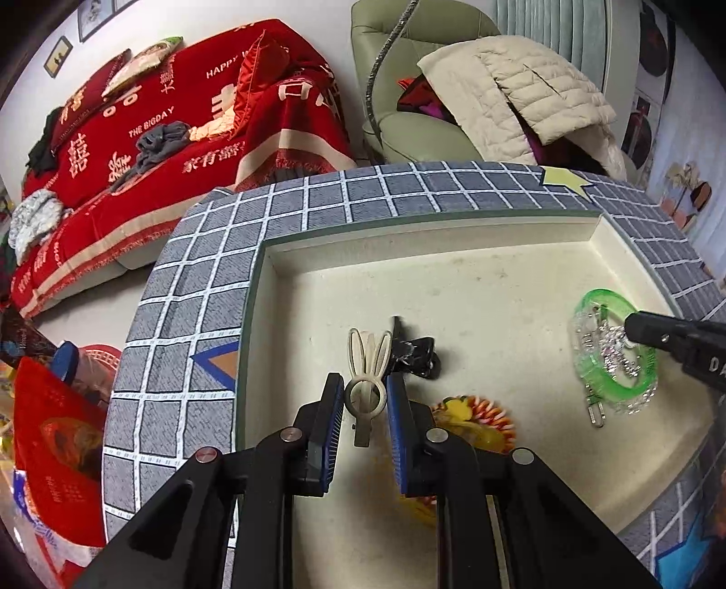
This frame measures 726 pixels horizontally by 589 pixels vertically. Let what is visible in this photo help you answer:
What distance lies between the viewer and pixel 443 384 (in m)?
0.14

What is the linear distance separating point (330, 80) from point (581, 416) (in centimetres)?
143.7

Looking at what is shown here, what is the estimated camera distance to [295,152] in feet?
2.20

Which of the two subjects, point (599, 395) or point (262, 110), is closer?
point (599, 395)

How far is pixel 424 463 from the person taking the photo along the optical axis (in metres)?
0.07

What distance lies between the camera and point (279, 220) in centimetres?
25.0

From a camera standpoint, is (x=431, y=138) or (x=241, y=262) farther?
(x=431, y=138)

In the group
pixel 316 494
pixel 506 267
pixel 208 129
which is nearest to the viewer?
pixel 316 494

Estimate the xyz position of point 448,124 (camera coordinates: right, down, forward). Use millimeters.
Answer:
(200, -407, 557)

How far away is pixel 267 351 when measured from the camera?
0.15 meters

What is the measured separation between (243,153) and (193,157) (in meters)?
0.27

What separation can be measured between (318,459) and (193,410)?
0.12m

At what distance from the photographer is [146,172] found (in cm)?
75.4

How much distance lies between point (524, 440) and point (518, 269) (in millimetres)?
123

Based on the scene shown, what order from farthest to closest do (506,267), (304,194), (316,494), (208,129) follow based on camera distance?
(208,129), (304,194), (506,267), (316,494)

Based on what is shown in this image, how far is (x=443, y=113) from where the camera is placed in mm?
601

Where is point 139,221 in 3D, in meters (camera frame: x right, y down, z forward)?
(-0.794, -0.274, 0.738)

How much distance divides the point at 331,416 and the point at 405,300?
103 millimetres

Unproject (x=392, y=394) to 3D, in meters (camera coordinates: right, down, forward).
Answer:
(0.011, 0.036, 0.098)

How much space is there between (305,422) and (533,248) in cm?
21.2

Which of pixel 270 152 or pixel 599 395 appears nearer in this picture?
pixel 599 395

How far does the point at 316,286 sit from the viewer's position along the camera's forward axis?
0.613ft

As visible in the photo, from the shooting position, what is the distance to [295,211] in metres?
0.26
